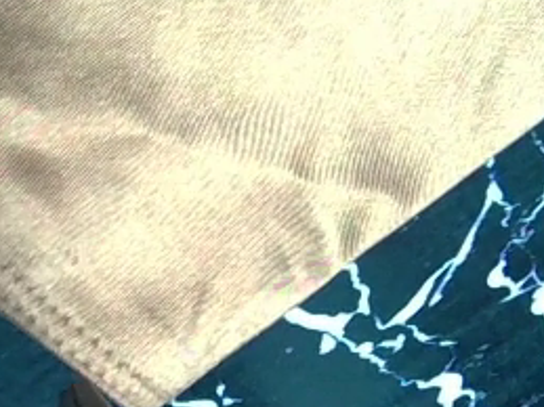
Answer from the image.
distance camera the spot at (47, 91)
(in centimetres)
13.3 cm
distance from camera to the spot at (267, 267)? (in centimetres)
18.0 cm
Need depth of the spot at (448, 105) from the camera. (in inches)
7.0 in
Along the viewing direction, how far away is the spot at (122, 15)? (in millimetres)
132 mm
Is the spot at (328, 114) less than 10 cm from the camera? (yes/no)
no
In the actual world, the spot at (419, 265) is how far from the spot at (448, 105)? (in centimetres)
4.9 cm
